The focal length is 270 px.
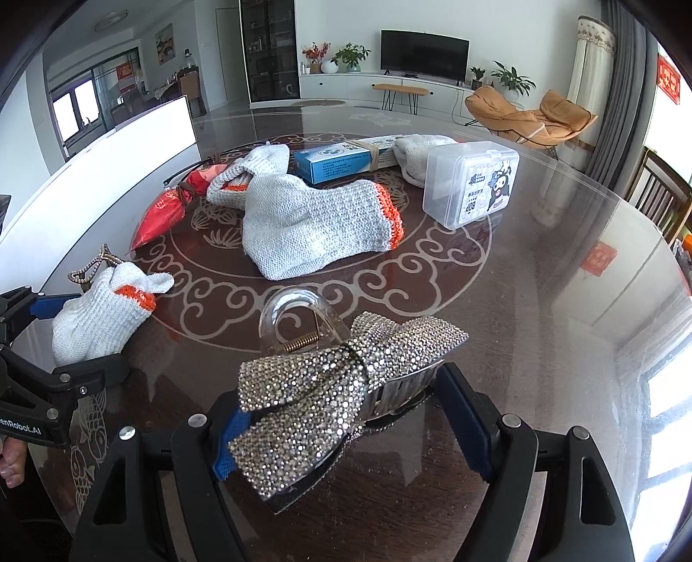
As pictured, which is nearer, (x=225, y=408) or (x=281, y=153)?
(x=225, y=408)

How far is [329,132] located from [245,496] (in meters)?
0.418

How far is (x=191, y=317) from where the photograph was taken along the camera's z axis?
14.4 cm

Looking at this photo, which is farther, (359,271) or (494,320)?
(359,271)

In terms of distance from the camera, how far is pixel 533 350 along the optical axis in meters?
0.127

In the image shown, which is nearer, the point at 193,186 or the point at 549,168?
the point at 193,186

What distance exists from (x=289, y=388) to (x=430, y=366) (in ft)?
0.179

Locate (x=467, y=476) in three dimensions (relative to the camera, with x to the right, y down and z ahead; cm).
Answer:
(5.2, 8.0, 9.1)

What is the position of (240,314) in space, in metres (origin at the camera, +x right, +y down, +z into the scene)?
(-0.064, 0.010, 0.146)

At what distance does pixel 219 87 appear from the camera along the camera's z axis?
117.84 inches

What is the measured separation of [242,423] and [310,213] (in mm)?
113

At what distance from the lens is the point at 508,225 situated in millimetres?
200

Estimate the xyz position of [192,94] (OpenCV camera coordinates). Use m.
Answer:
(-2.400, -3.090, 2.629)

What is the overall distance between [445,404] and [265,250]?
11.9 centimetres

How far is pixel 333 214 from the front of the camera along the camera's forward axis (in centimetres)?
14.3

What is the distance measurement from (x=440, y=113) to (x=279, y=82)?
6.404 ft

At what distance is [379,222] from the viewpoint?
144 millimetres

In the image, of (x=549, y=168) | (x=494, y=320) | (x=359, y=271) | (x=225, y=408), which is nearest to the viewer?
(x=225, y=408)

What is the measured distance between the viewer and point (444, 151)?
6.05 inches

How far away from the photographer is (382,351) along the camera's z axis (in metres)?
0.092

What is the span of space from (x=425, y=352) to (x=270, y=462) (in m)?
0.068

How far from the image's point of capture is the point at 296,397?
7.8 cm

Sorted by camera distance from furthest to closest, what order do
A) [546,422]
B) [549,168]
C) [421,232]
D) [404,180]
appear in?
[549,168]
[404,180]
[421,232]
[546,422]
